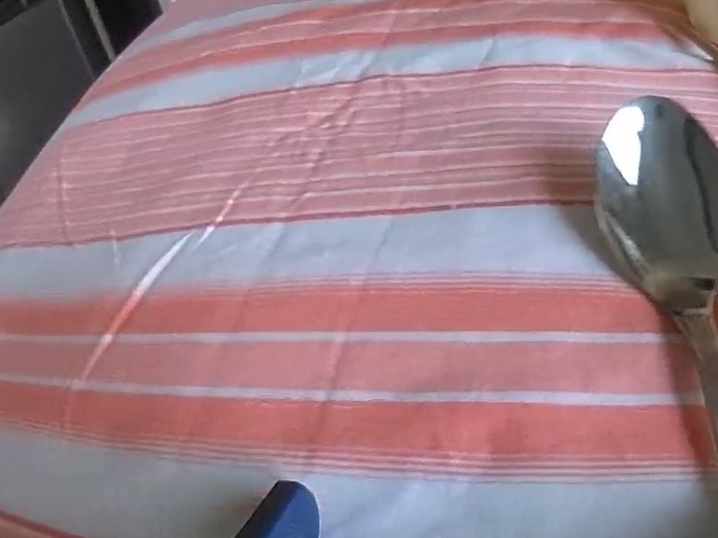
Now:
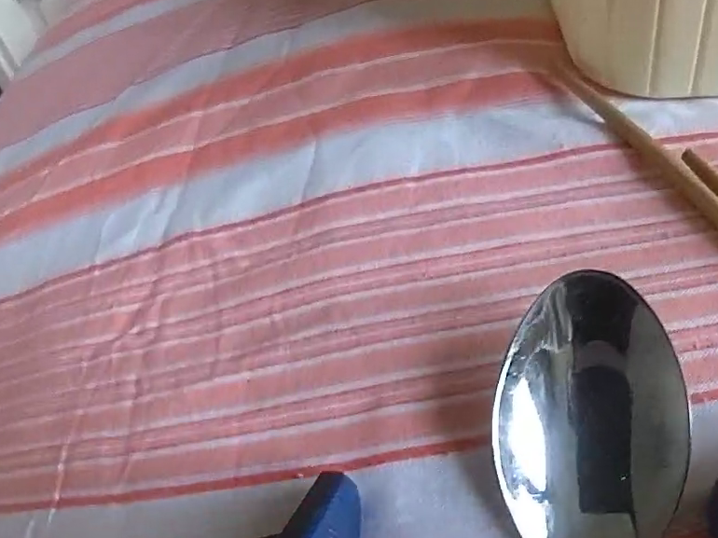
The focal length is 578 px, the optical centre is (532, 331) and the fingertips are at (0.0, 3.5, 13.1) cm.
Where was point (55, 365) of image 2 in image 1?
[241, 142]
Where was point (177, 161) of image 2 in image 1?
[374, 36]
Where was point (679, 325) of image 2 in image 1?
out of view
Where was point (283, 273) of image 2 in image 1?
[460, 102]
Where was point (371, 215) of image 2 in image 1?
[533, 80]
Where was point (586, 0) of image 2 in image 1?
out of view
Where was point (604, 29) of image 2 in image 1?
out of view
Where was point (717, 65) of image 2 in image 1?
out of view
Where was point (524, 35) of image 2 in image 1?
[657, 4]
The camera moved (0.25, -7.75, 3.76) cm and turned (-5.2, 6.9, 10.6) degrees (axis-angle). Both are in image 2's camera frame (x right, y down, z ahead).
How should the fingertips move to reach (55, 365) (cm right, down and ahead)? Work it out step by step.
Match in image 1: (241, 142)
Lens distortion: too large to triangulate
Depth ≈ 13.7 cm
Right of the camera ≈ -15.2 cm
Down from the camera ≈ 1.1 cm
Offset = (right, down, depth) - fingertips = (-15.2, 1.1, 13.7) - (0.0, 3.5, 13.1) = (-15.2, -2.4, 0.6) cm
Is that point where the fingertips would close? no
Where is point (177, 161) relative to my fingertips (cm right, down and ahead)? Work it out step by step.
Match in image 1: (374, 36)
Lens distortion: too large to triangulate
Depth ≈ 17.4 cm
Right of the camera ≈ -12.8 cm
Down from the camera ≈ -6.1 cm
Offset = (right, down, depth) - fingertips = (-12.8, -6.1, 17.4) - (0.0, 3.5, 13.1) = (-12.8, -9.6, 4.3) cm
Is that point where the fingertips would close? no
